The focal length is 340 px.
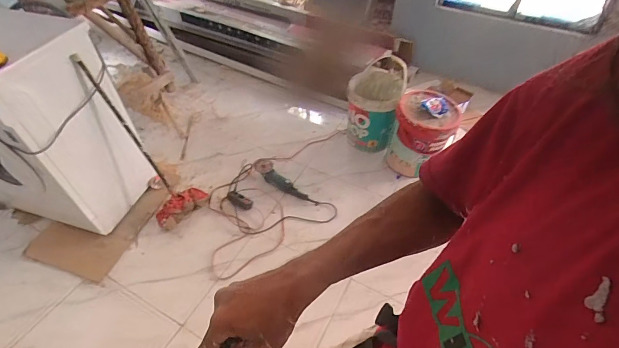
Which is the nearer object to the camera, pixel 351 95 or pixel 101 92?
pixel 101 92

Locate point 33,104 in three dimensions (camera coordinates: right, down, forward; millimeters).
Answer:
(-939, -237, 1164)

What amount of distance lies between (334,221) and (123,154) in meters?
1.082

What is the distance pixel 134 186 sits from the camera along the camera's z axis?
1.749m

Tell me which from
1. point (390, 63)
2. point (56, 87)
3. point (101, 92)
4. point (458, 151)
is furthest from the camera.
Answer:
point (390, 63)

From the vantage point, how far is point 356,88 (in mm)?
1955

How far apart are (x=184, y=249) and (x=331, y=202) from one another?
0.773 m

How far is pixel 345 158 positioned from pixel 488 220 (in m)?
1.822

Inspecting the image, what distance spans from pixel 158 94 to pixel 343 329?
205.3 centimetres

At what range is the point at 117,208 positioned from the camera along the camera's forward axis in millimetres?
1645

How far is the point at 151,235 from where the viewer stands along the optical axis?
168.3 cm

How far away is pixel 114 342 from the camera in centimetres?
137.3

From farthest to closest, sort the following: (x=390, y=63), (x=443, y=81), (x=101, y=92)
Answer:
1. (x=443, y=81)
2. (x=390, y=63)
3. (x=101, y=92)

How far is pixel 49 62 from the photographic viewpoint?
120.0cm

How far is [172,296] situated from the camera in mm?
1514

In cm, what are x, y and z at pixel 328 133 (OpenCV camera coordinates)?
(12.7, -26.8, 225.0)

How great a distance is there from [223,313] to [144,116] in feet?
7.350

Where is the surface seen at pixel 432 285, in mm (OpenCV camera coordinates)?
(120, 109, 334)

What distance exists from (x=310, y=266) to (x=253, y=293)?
66mm

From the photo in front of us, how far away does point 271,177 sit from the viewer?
189.9 cm

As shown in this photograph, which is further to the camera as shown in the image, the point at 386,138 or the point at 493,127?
the point at 386,138

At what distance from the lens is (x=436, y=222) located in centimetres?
40.1

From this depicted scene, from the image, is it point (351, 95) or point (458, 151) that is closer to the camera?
point (458, 151)
